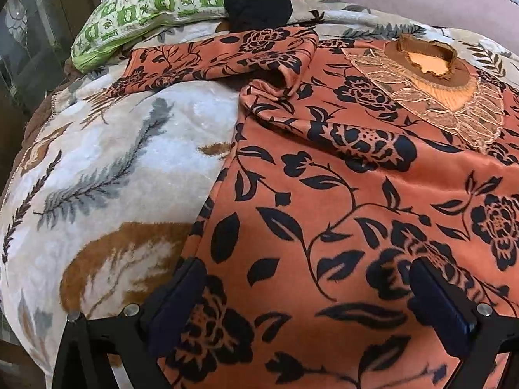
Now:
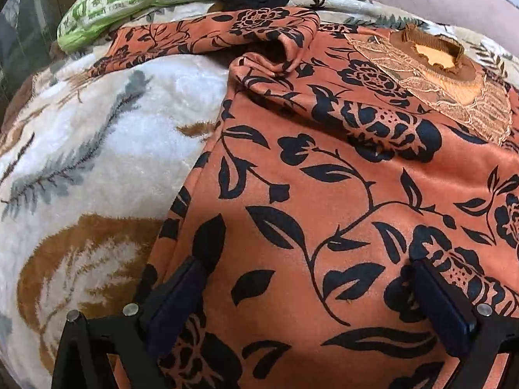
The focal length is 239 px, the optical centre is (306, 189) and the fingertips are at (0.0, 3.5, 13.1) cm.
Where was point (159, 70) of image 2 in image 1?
[179, 97]
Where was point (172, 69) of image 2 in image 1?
[190, 96]
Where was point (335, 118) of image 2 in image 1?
[326, 139]
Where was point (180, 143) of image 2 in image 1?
[202, 161]
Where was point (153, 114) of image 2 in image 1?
[177, 138]
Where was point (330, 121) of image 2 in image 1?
[322, 141]
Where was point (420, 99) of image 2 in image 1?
[409, 110]
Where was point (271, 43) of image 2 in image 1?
[273, 72]
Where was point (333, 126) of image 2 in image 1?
[325, 145]
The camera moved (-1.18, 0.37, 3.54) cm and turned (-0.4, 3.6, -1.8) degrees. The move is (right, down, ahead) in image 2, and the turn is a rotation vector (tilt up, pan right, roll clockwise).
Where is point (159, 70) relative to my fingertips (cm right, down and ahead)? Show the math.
Match in image 1: (179, 97)
Lens distortion: too large to triangulate
Estimated depth: about 15.8 cm
Right of the camera: about -12.6 cm
Down from the camera: about -10.2 cm
Offset = (right, down, depth) - fingertips = (-12.6, -10.2, 15.8) - (0.0, 3.5, 13.1) = (-12.6, -13.7, 2.7) cm
Between the fingers? no
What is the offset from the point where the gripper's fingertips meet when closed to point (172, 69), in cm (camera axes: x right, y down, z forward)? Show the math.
Match in image 1: (190, 96)
Lens distortion: too large to triangulate
Estimated depth: about 16.5 cm
Right of the camera: about -11.7 cm
Down from the camera: about -10.5 cm
Offset = (right, down, depth) - fingertips = (-11.7, -10.5, 16.5) - (0.0, 3.5, 13.1) = (-11.7, -14.0, 3.4) cm
Between the fingers? no
